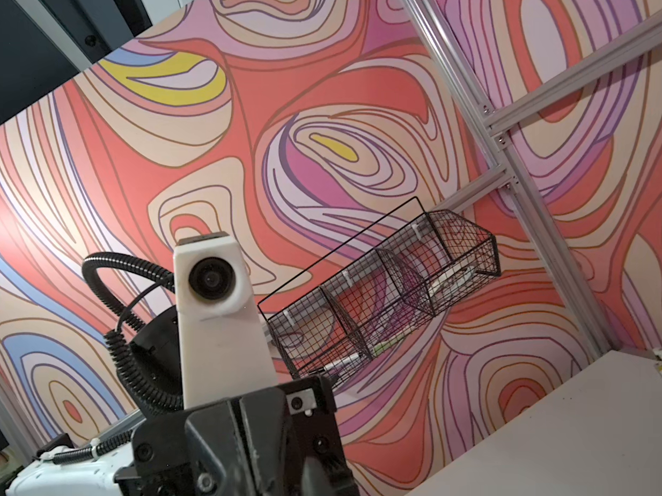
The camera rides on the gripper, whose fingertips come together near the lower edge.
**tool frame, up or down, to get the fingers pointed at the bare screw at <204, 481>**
down

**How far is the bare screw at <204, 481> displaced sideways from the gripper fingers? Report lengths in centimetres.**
left by 3.0 cm

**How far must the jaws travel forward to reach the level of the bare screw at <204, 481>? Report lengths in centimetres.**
3.2 cm

